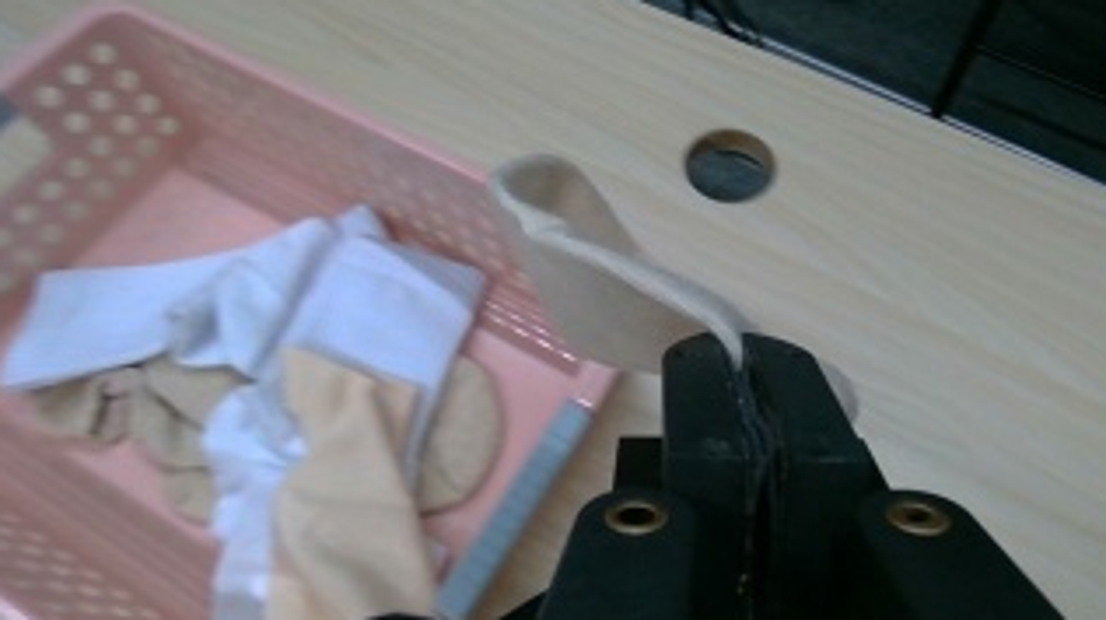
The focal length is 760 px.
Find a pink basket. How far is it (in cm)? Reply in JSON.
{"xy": [197, 152], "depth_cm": 40.2}
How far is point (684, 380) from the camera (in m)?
0.096
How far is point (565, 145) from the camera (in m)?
0.411
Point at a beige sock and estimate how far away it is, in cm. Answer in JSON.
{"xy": [351, 565], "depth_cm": 28.1}
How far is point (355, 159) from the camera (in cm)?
34.0
